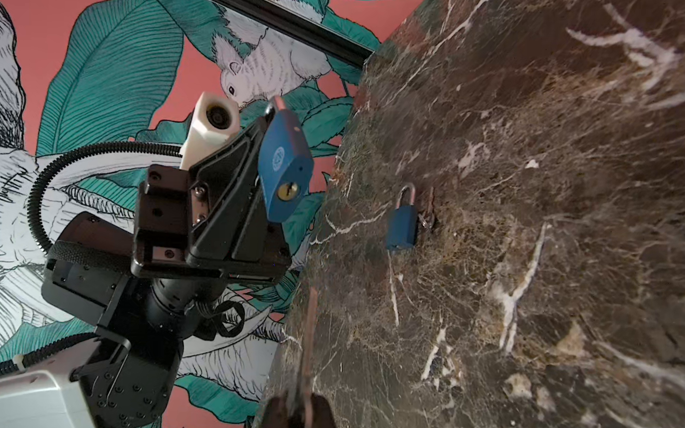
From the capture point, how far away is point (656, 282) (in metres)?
0.16

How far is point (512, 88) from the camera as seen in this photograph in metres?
0.28

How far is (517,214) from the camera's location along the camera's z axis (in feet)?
0.77

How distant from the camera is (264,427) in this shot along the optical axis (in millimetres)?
76

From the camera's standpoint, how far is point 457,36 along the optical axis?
1.235 feet

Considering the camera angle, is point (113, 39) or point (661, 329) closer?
point (661, 329)

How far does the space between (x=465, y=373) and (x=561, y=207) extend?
10.6 cm

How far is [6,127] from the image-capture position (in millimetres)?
528

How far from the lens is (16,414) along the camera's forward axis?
232 millimetres

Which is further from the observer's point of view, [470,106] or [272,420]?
[470,106]

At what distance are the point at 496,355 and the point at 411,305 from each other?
0.09m

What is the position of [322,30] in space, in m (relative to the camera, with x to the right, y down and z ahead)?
(-0.044, -0.340, 0.697)

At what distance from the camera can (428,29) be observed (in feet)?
1.49

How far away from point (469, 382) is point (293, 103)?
59.8 centimetres

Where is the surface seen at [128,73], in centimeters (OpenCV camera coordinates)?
(-39.8, -24.3, 59.7)

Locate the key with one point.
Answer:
(307, 323)

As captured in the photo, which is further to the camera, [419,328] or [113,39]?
[113,39]

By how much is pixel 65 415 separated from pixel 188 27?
0.63 metres
